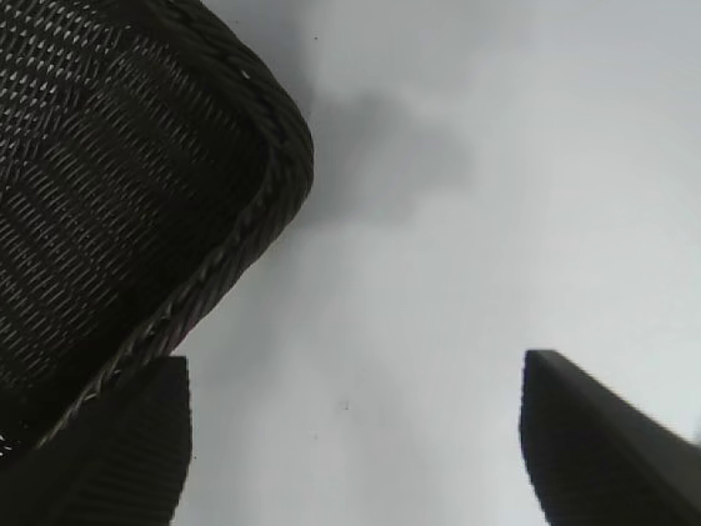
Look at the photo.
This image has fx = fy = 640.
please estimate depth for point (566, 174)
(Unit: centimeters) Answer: Roughly 29.5 cm.
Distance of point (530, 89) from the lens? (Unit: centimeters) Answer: 29.9 cm, roughly.
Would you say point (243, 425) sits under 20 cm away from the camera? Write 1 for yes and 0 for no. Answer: 0
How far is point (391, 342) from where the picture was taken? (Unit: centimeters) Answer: Roughly 31.1 cm.
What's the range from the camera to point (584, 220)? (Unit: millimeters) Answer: Around 293 mm.
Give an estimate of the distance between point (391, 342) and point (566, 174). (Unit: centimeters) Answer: Estimated: 11.3 cm.
